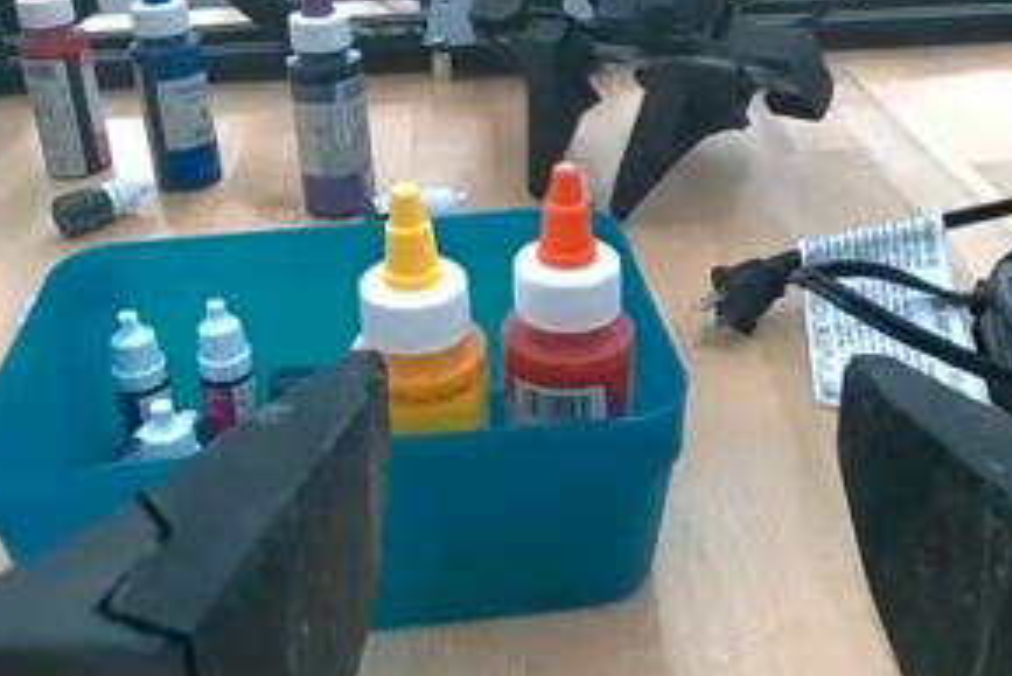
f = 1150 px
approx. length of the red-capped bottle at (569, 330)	0.06 m
